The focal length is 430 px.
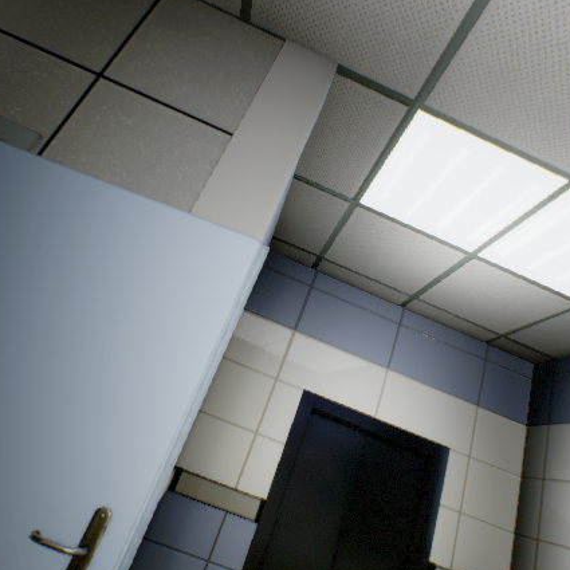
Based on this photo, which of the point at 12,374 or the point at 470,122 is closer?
the point at 12,374

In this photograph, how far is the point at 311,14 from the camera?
2.08 m

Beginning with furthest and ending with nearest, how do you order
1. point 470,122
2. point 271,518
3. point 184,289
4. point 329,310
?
point 329,310
point 271,518
point 470,122
point 184,289

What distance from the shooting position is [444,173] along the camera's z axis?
2.64 m

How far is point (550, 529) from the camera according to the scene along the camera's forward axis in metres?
3.47

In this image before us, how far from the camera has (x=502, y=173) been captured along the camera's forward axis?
2479 millimetres

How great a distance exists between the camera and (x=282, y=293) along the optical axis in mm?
4260

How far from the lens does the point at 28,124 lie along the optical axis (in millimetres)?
1834

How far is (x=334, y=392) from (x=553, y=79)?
295 cm

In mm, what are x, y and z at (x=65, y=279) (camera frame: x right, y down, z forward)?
(-734, -18, 1482)

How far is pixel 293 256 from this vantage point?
4.32m

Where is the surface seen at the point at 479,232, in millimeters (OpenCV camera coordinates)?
(1396, -373, 2999)

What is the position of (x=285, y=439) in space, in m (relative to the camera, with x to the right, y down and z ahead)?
(0.01, 1.36, 3.77)

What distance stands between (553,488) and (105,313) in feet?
13.1

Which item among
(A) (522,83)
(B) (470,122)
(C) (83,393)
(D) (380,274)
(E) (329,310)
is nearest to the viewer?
(C) (83,393)

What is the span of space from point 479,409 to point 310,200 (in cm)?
272

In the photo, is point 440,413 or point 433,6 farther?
point 440,413

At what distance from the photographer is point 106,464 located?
4.19ft

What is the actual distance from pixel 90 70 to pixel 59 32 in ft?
0.82

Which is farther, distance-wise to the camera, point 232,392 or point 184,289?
point 232,392

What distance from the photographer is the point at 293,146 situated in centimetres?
201

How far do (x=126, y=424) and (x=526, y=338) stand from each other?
3.95 m

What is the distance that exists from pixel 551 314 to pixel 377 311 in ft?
5.11
